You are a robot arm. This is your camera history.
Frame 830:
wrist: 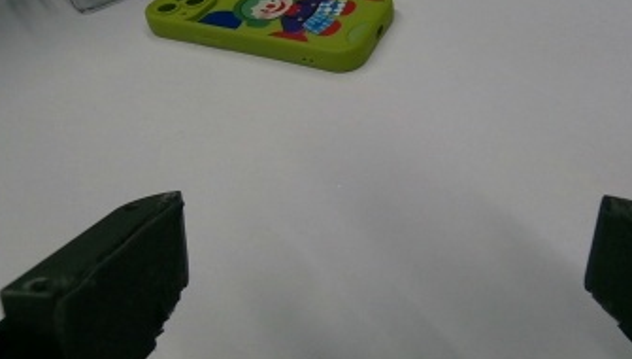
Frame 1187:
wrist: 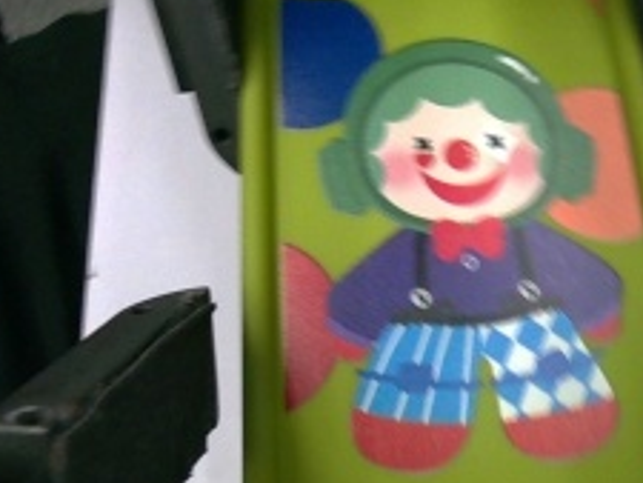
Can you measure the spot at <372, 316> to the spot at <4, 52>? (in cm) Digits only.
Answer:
30.1
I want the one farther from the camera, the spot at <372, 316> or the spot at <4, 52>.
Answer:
spot at <4, 52>
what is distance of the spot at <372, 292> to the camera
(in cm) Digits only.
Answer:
10.5
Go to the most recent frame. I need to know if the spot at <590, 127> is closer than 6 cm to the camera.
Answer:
No.
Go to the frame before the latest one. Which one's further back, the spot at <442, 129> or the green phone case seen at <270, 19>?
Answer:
green phone case seen at <270, 19>
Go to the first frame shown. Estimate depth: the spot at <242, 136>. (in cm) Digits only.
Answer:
20.5
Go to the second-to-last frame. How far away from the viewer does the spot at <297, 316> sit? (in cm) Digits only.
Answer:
14.4
